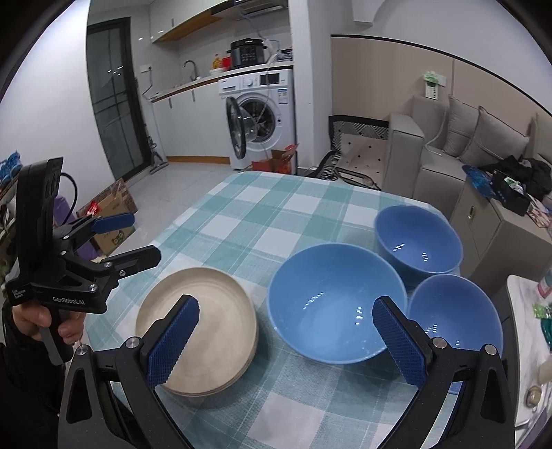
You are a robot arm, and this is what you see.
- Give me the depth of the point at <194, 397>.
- 21.1 cm
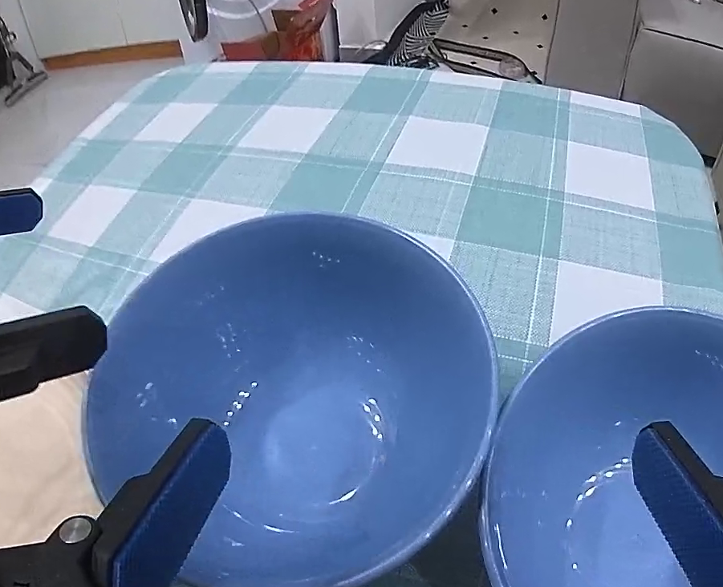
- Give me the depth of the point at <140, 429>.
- 19.6 cm
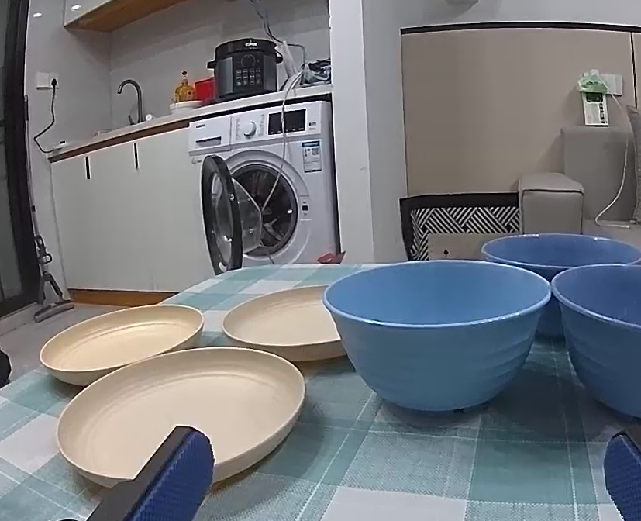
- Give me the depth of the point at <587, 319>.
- 25.0 cm
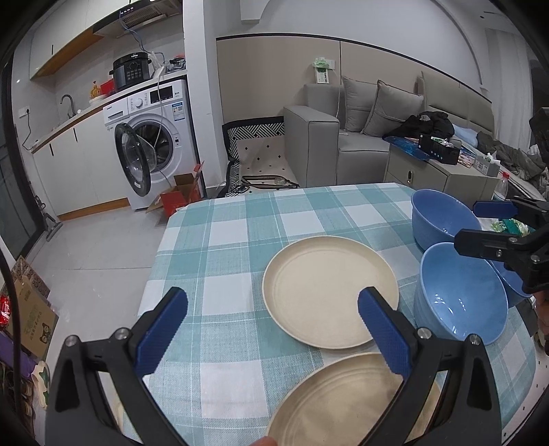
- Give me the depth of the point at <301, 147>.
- 120.2 cm
